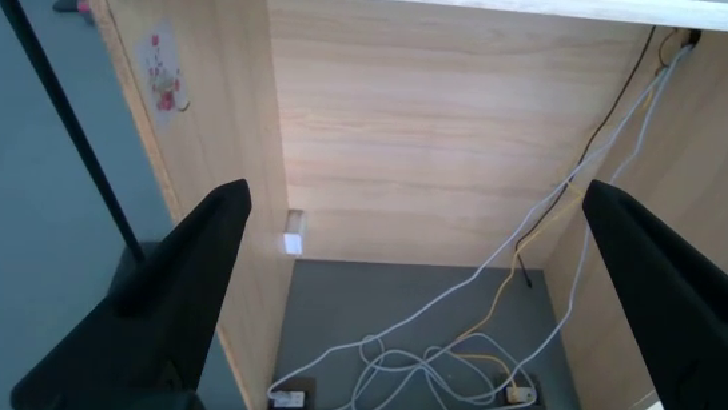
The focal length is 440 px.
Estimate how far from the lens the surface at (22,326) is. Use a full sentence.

By my estimate, the surface at (22,326) is 106.7 centimeters from the camera.

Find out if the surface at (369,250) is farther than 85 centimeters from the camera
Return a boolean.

true

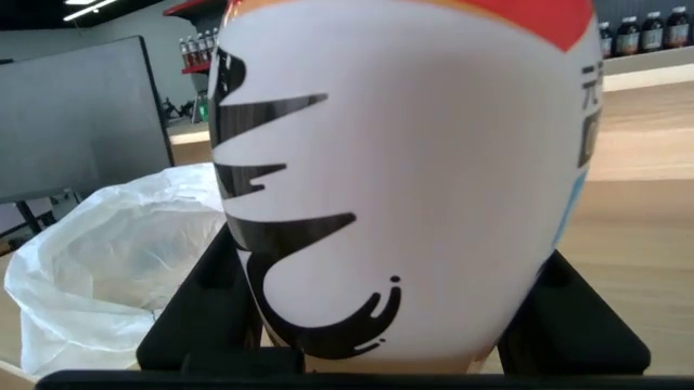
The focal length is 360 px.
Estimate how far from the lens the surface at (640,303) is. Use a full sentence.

By my estimate, the surface at (640,303) is 31.5 centimeters from the camera.

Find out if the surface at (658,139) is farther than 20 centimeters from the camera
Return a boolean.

true

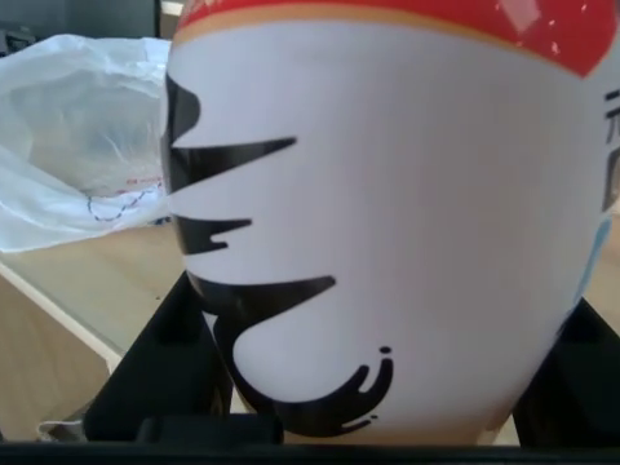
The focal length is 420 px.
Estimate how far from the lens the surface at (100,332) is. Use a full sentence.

By my estimate, the surface at (100,332) is 33.5 centimeters from the camera.

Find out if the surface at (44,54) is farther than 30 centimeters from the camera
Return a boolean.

true

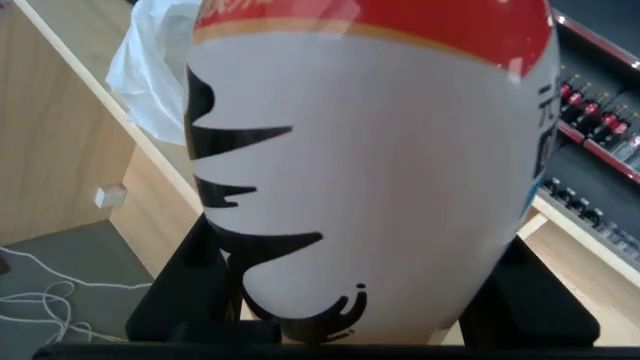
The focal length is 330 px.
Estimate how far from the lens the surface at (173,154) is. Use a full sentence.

By my estimate, the surface at (173,154) is 36.3 centimeters from the camera.

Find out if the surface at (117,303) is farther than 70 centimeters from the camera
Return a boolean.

true

